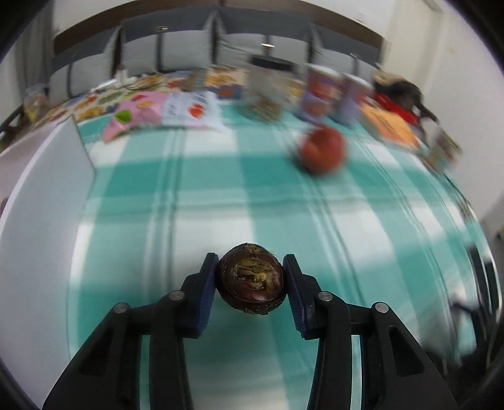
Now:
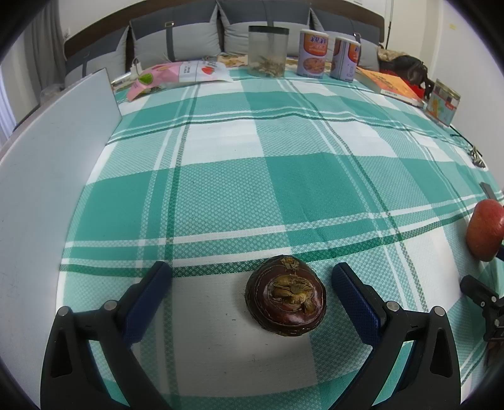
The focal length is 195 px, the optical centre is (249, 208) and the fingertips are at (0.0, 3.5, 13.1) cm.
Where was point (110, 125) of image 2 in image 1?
[83, 187]
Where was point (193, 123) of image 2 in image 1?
[180, 209]
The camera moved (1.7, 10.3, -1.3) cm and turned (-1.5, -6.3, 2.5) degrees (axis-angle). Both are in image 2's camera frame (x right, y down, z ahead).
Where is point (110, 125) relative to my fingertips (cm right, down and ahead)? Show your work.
In image 1: (83, 187)
Lens distortion: too large to triangulate
Depth ≈ 21.3 cm
Right of the camera ≈ -20.4 cm
Down from the camera ≈ -12.2 cm
From the fingertips = (right, down, depth) − fingertips = (-20.4, -12.2, 21.3) − (0.0, 3.5, 13.1) = (-20.4, -15.7, 8.2) cm
Between the fingers? no
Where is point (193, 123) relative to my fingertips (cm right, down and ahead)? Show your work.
In image 1: (180, 209)
Lens distortion: too large to triangulate
Depth ≈ 21.2 cm
Right of the camera ≈ -6.7 cm
Down from the camera ≈ -10.2 cm
From the fingertips = (right, down, depth) − fingertips = (-6.7, -10.2, 21.2) − (0.0, 3.5, 13.1) = (-6.7, -13.7, 8.1) cm
Between the fingers? no
